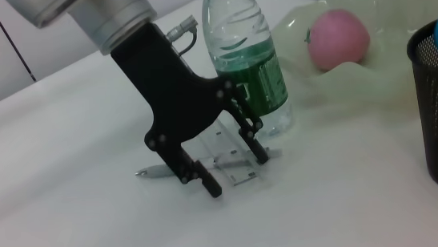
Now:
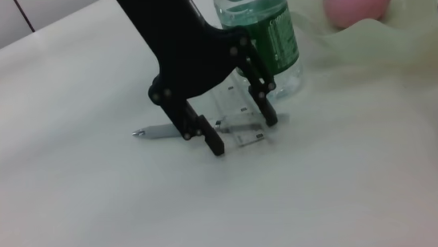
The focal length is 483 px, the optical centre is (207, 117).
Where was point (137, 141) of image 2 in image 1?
[138, 181]
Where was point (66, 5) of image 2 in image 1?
[65, 55]
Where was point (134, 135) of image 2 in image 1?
[137, 174]
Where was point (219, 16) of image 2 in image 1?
[214, 63]
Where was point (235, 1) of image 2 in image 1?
[227, 49]
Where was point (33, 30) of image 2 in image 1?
[34, 80]
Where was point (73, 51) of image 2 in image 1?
[74, 99]
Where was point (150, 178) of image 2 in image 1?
[153, 215]
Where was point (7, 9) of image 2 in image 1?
[10, 61]
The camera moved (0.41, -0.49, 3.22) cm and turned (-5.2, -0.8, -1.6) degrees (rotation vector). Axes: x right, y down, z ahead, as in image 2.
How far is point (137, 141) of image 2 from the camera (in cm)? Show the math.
Match in image 1: (138, 181)
Lens distortion: small
Corrected for the turn = (138, 181) rotated by (5.2, 0.8, 1.6) degrees = (144, 135)
Shift in x = 144 - 137 = 7 px, too small to triangulate
Estimated depth: about 46.6 cm
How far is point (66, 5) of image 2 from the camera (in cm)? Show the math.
Match in image 1: (65, 55)
Lens distortion: small
Corrected for the turn = (65, 55) rotated by (5.2, 0.8, 1.6) degrees = (72, 6)
Shift in x = 72 - 66 = 6 px, too small to triangulate
Estimated depth: about 86.7 cm
